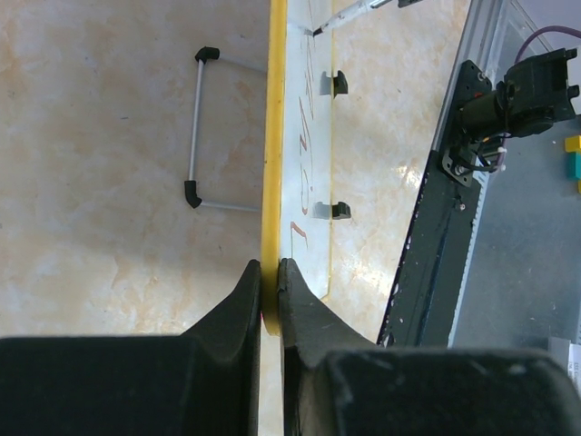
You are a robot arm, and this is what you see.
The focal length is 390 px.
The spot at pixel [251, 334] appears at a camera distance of 3.3 inches.
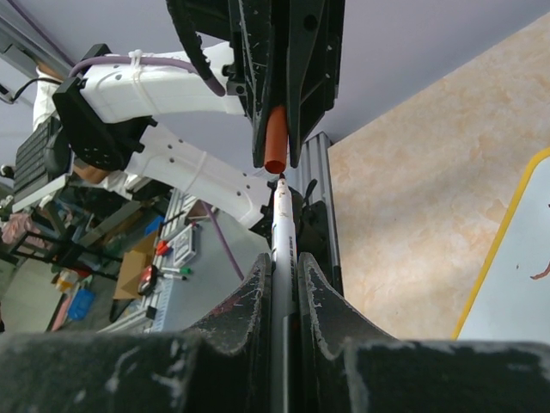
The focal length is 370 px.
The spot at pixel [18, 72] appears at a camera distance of 30.3 inches.
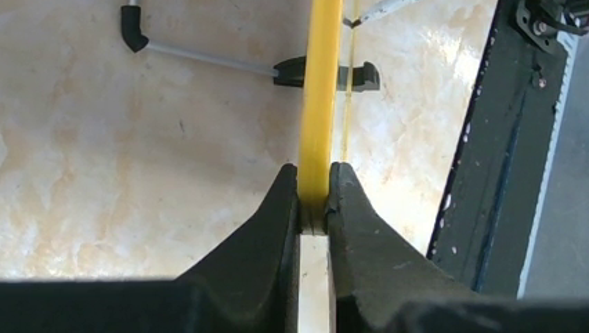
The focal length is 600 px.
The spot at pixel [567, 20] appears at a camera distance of 23.3 inches.
